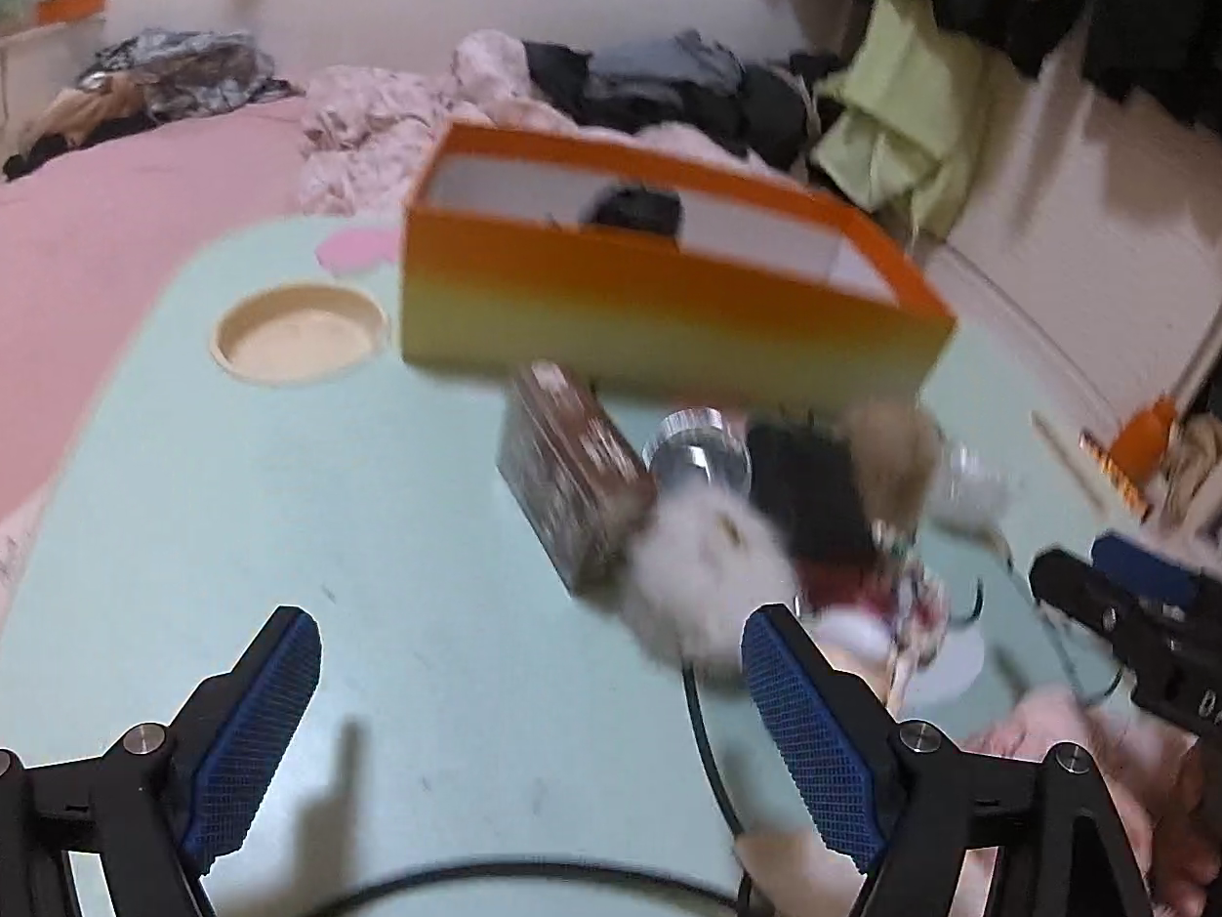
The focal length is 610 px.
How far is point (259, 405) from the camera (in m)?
0.202
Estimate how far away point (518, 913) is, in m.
0.104
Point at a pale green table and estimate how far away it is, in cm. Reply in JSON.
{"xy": [337, 528], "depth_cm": 17.2}
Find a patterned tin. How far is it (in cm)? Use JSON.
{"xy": [576, 470], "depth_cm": 15.1}
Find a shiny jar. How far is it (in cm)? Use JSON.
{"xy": [698, 450], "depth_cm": 18.7}
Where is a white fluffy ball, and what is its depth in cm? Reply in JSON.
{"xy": [703, 567], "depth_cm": 15.0}
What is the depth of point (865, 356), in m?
0.221
